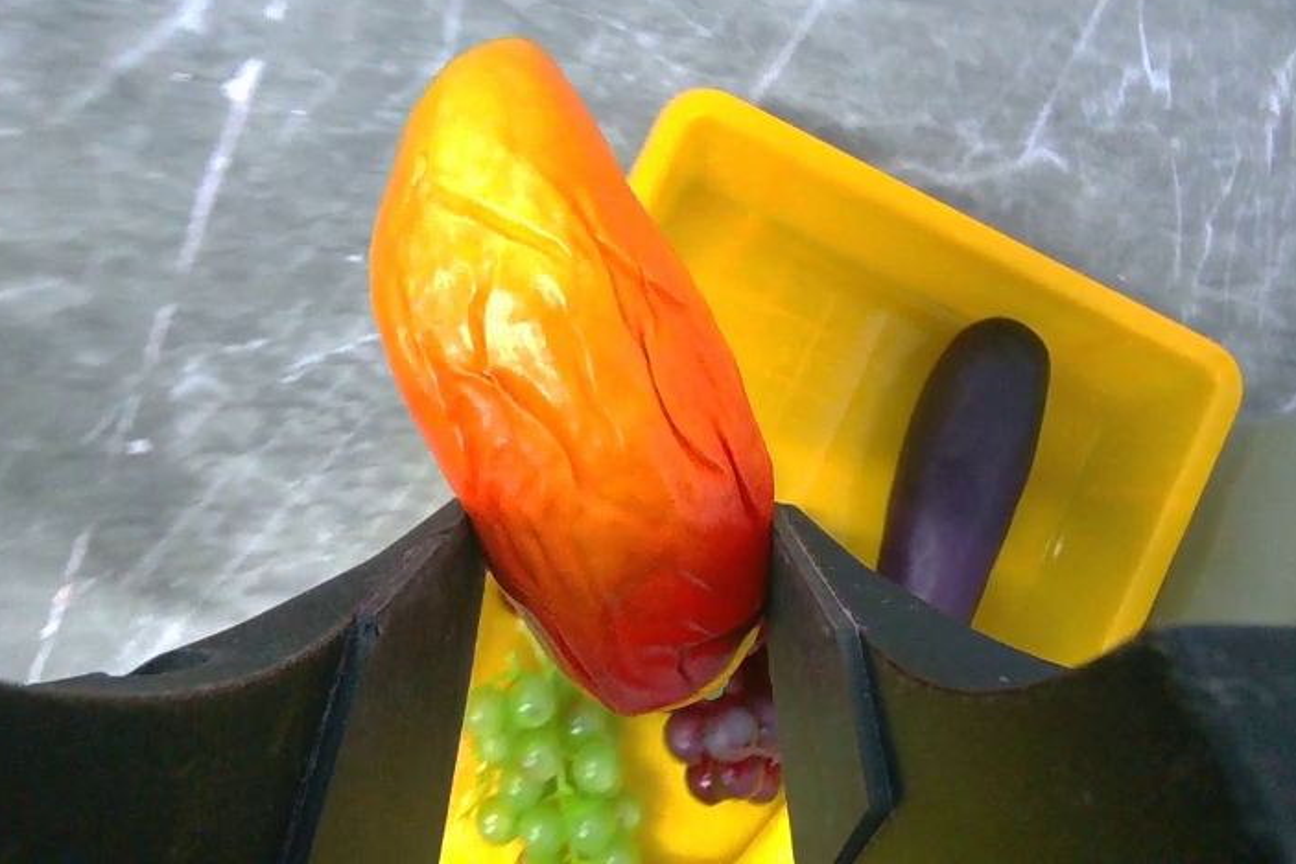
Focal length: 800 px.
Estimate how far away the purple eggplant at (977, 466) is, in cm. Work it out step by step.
Physical size ≈ 4.8 cm
Edge pixels: (906, 443), (1025, 483)
Size in pixels = sqrt((1025 - 906)^2 + (483 - 443)^2) = 126 px
Depth = focal length * physical size / size in pixels = 800 * 4.8 / 126 = 30.5 cm
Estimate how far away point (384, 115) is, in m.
0.352
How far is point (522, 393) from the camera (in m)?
0.120
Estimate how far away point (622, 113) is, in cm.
35.8
